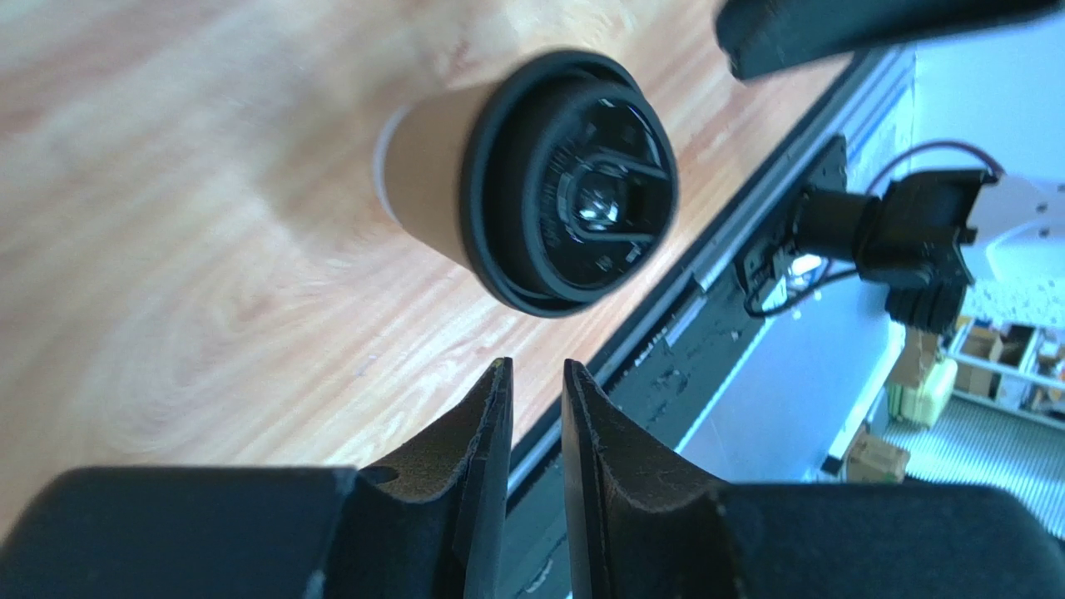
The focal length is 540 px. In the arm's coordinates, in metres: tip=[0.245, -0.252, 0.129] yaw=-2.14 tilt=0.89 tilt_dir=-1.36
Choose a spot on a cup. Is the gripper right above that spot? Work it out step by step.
Cup: at (550, 188)
Spot straight below the gripper: (355, 285)
Offset right in the image ≈ 0.019 m
Offset up in the image ≈ 0.048 m
Image right, in the arm's axes = (cos(yaw), sin(yaw)) = (cos(-2.14), sin(-2.14)) = (-0.539, -0.842)
Image up, in the arm's axes = (-sin(yaw), cos(yaw)) = (0.842, -0.539)
Move = offset right × image right + offset up × image up = 0.019 × (-0.539, -0.842) + 0.048 × (0.842, -0.539) = (0.030, -0.042) m
Goal = tip + move = (0.245, -0.252) + (0.030, -0.042) = (0.275, -0.294) m
Length of the move = √(0.030² + (-0.042)²) = 0.052 m
Lined up (within 0.02 m)? 0.052 ≥ 0.02, so no
